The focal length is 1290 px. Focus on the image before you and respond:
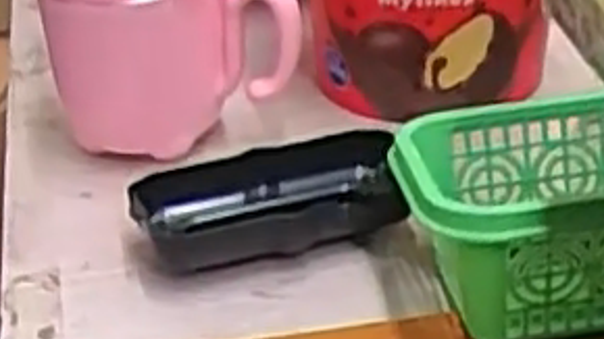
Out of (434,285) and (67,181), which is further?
(67,181)

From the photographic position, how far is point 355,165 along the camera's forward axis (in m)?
0.53

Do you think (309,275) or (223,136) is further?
(223,136)

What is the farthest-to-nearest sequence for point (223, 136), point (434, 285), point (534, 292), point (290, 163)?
point (223, 136)
point (290, 163)
point (434, 285)
point (534, 292)

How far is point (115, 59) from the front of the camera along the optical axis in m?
0.54

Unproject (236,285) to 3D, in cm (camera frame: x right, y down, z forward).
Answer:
(-2.5, 4.4, 48.6)

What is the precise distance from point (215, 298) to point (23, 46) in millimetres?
248

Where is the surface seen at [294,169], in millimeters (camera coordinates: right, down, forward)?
(-3, 0, 525)

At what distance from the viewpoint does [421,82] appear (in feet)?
1.89

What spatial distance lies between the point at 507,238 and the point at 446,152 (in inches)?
3.32

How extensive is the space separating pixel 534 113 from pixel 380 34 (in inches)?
4.02

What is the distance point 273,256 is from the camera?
0.50 meters

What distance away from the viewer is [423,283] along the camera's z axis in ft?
1.57

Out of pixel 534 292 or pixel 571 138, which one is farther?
pixel 571 138

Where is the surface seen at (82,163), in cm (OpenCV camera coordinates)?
(-9.9, -0.3, 57.7)

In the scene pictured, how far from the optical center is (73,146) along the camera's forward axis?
1.923 feet

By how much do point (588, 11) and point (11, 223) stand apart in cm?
26.4

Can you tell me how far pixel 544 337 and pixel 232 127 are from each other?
0.21 m

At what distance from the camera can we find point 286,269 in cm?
49.3

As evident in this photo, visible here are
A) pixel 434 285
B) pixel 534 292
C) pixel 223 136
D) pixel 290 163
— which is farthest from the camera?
pixel 223 136

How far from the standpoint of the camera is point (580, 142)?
19.11 inches

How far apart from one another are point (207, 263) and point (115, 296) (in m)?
0.04

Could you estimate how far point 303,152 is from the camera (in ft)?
1.72
